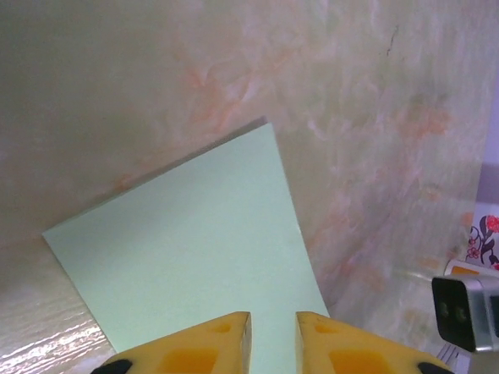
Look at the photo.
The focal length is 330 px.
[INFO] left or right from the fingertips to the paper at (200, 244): Left.
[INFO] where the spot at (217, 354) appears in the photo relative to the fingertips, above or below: Below.
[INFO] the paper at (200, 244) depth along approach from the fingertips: 4.3 cm.
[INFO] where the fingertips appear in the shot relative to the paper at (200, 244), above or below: Below.
